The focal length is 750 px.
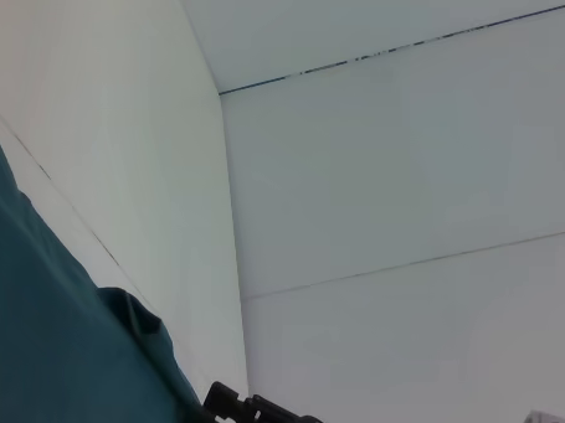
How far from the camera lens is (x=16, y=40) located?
1.575ft

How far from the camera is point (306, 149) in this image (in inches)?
44.64

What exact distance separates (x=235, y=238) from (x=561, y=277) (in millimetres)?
432

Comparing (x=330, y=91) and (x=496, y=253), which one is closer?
(x=496, y=253)

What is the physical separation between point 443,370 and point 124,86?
1.660ft

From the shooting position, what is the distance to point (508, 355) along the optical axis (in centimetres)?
90.9

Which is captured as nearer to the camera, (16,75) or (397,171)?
(16,75)

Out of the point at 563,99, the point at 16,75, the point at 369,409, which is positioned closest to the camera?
the point at 16,75

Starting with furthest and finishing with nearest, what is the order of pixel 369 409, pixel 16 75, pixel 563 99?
pixel 563 99, pixel 369 409, pixel 16 75

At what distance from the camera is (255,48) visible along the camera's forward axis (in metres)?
1.165

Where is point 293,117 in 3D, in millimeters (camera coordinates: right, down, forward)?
(17, -147, 1170)

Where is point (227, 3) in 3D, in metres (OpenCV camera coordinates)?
(-0.079, -0.303, 1.089)

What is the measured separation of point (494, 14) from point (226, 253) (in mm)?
553

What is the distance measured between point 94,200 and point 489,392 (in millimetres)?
550

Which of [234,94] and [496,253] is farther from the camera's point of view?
[234,94]

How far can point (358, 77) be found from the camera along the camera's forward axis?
1176mm

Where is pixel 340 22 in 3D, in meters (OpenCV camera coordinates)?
(0.088, -0.286, 1.144)

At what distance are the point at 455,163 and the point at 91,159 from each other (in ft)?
2.033

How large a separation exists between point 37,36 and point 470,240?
64.9 centimetres

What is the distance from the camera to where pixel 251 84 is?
122.2cm

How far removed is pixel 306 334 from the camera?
988mm

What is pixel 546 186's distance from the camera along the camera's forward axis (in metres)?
1.005

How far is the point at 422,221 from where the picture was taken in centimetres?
102.4
